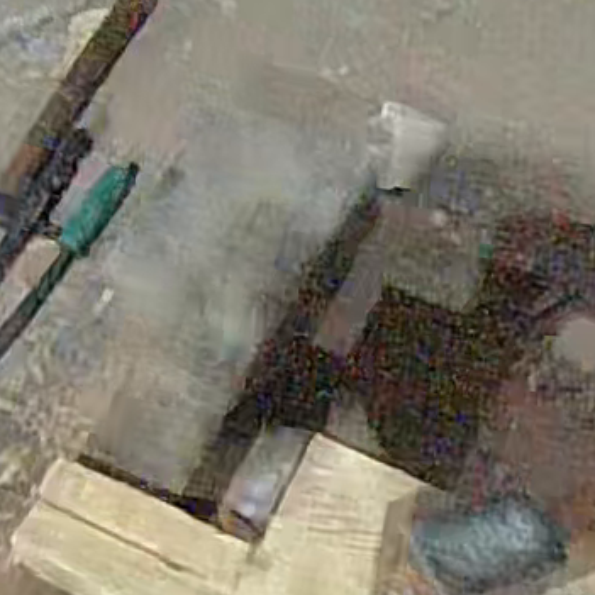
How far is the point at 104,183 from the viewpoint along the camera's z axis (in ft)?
2.386

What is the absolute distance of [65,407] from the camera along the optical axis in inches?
22.90

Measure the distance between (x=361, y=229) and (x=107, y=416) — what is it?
202 millimetres

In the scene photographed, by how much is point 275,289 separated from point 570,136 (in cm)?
23.8

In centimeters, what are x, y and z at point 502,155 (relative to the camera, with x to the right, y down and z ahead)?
(13.8, -9.6, 70.7)

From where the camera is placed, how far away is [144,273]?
0.617 meters

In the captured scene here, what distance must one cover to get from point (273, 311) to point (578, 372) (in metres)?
0.189

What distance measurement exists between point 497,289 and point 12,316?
30.8cm

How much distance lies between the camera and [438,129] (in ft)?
2.335

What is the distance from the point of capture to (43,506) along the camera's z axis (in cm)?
50.8

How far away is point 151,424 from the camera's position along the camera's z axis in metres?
0.577

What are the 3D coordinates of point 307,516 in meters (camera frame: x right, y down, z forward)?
(0.005, 0.099, 0.494)

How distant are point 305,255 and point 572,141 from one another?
20.9 cm

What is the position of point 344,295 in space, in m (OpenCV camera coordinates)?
(0.029, -0.001, 0.642)

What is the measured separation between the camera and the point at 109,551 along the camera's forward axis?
1.646 feet

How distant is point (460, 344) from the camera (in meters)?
0.646

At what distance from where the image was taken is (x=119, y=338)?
598mm
